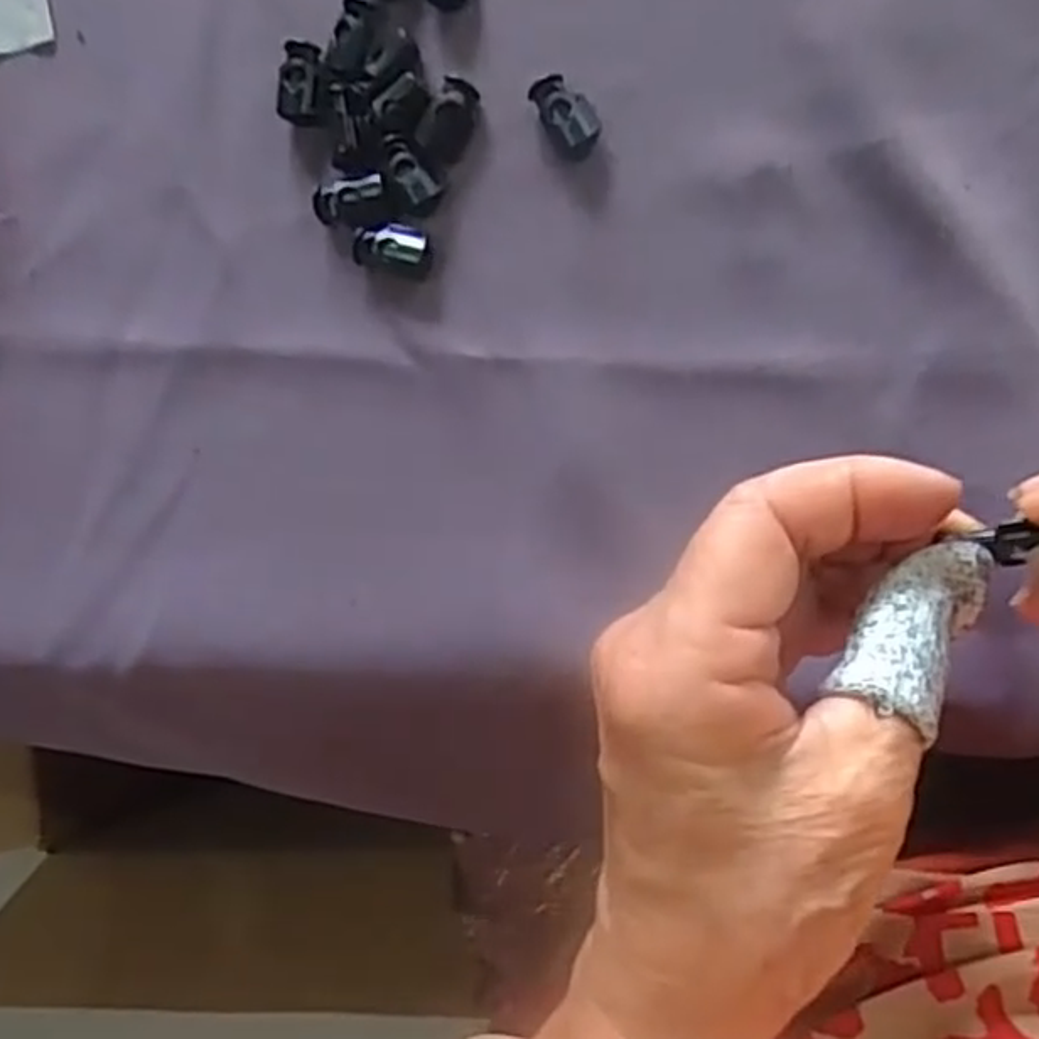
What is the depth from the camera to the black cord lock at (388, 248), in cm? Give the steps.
Opposite edges: (353, 237), (433, 260)
Real size across the line of sight ≈ 2.2 cm
Size in the image = √((433 - 353)² + (260 - 237)²) = 83 px
Focal length ≈ 1070 px
Distance from the camera = focal length · real size / size in the image = 1070 · 2.2 / 83 = 28.4 cm
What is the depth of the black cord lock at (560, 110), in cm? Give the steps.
Opposite edges: (544, 76), (586, 156)
Real size across the line of sight ≈ 2.4 cm
Size in the image = √((586 - 544)² + (156 - 76)²) = 90 px
Distance from the camera = focal length · real size / size in the image = 1070 · 2.4 / 90 = 28.5 cm
